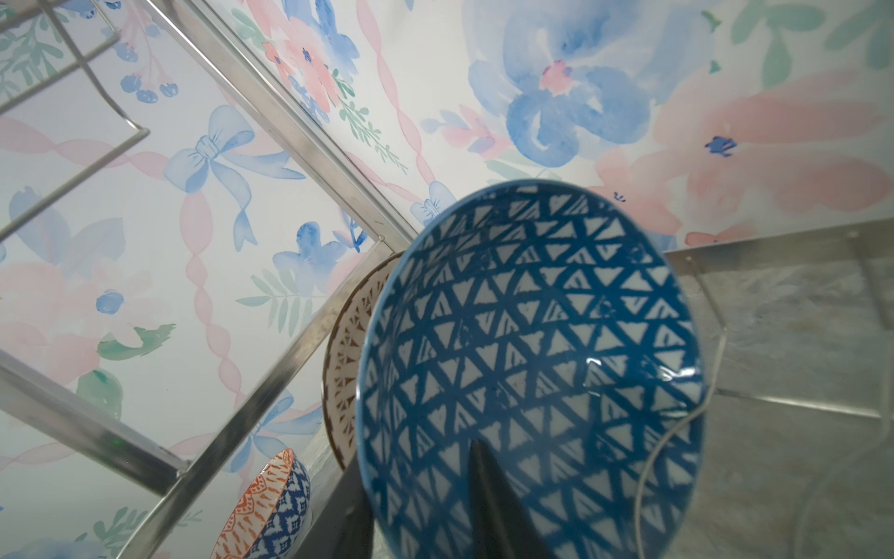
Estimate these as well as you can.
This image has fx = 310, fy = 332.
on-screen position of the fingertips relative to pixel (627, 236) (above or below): below
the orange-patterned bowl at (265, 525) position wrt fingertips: left by 13.5 cm, down by 21.5 cm and forward by 9.5 cm
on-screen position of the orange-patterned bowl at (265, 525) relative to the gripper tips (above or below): below
